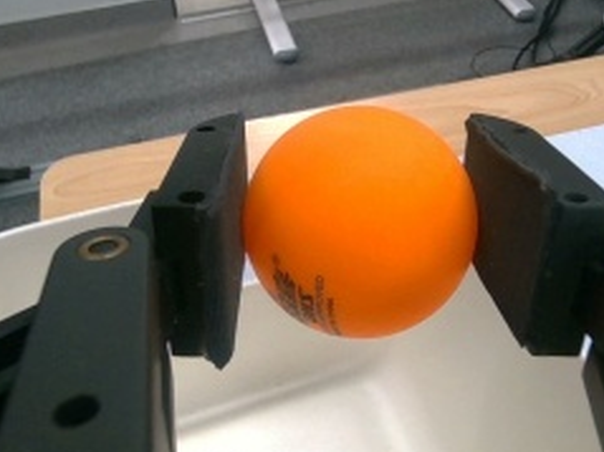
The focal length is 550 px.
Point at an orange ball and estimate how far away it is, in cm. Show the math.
Location: (360, 210)
Edges: (256, 170), (464, 274)
Span in pixels = sqrt((464 - 256)^2 + (274 - 170)^2) = 233 px
True span: about 4.5 cm
Depth = focal length * true span / span in pixels = 550 * 4.5 / 233 = 10.6 cm
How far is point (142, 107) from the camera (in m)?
1.43
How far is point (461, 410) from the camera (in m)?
0.23
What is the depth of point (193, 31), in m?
1.66
